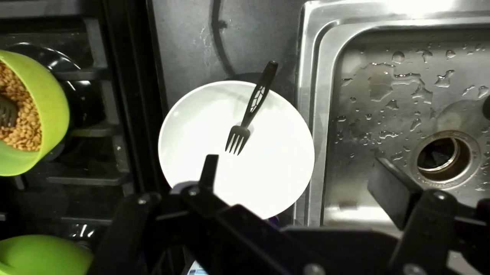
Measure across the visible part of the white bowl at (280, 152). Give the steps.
Physical size ≈ 17.7 cm
Edges: (165, 118), (313, 169)
Size in pixels = √((313 - 165)² + (169 - 118)²) = 157 px
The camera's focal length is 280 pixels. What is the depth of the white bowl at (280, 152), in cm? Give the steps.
Distance from the camera = focal length × physical size / size in pixels = 280 × 17.7 / 157 = 31.6 cm
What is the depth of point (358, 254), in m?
0.09
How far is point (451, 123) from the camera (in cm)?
48.2
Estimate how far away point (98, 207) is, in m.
0.43
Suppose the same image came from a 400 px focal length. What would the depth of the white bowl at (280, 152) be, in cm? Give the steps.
Distance from the camera = focal length × physical size / size in pixels = 400 × 17.7 / 157 = 45.1 cm
